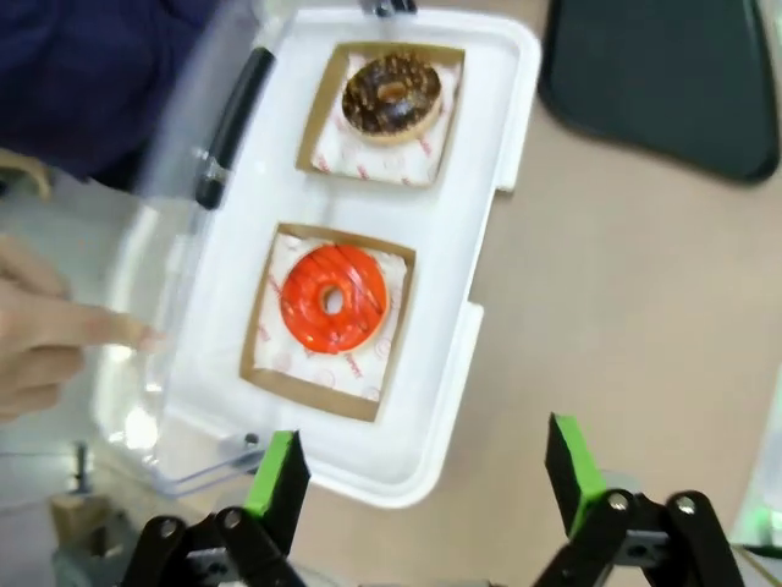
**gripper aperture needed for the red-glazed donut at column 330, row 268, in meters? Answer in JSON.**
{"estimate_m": 0.092}

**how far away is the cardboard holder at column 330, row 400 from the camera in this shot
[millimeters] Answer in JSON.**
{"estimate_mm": 367}

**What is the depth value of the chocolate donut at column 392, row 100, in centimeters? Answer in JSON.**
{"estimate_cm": 36.9}

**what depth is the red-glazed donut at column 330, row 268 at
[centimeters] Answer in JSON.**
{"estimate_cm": 35.4}

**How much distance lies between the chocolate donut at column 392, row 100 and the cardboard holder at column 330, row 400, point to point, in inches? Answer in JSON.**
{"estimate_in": 10.5}

